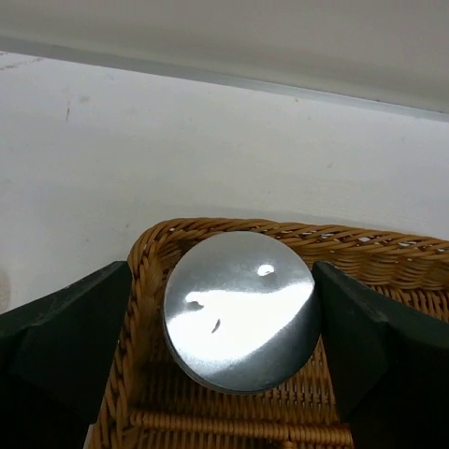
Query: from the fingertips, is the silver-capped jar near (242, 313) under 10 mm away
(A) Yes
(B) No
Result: B
